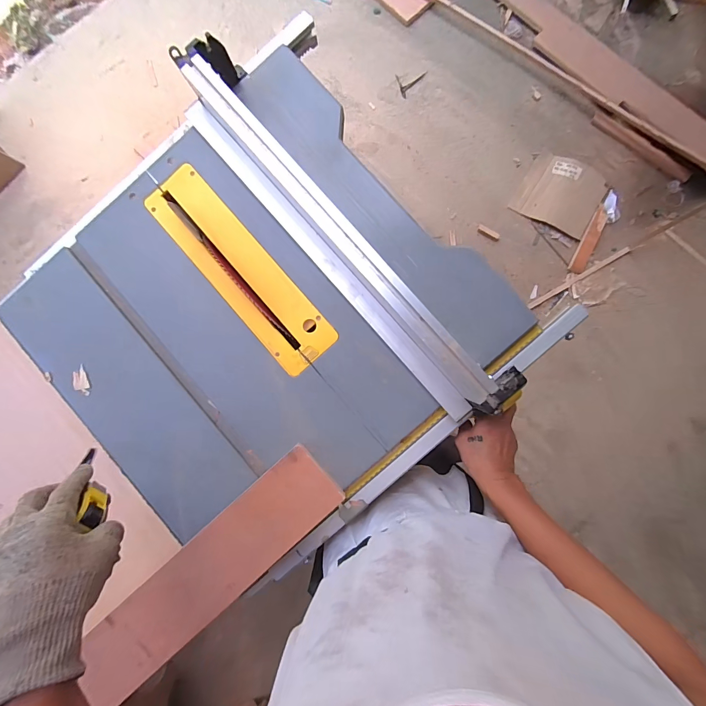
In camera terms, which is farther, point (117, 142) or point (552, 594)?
point (117, 142)

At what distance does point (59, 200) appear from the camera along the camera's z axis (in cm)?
127.8

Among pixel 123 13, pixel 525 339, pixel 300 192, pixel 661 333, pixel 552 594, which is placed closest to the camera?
pixel 552 594

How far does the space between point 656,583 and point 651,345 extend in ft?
2.524

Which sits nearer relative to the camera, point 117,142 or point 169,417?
point 169,417

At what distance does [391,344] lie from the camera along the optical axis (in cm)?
47.4

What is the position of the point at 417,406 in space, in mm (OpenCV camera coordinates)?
(92, 77, 481)

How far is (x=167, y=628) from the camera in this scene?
0.477m

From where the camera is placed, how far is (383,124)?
48.57 inches

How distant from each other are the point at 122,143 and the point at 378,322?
138.1 cm

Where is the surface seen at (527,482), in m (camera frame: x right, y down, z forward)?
(0.592, 0.439, 1.142)

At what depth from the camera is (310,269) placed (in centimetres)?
48.5

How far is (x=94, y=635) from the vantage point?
1.516ft

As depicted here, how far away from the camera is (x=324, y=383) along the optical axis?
19.45 inches

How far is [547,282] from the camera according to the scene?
1.220 meters

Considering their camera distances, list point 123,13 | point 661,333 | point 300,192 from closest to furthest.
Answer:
1. point 300,192
2. point 661,333
3. point 123,13

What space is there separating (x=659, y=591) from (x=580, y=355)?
2.580ft

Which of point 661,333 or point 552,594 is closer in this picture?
point 552,594

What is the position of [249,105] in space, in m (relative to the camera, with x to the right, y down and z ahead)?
(-0.150, -0.359, 0.487)

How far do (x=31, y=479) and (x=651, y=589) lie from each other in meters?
1.673

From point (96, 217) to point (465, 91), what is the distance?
1.262m

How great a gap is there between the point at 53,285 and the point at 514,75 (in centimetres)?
147.7

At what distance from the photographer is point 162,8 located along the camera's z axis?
122.1 cm
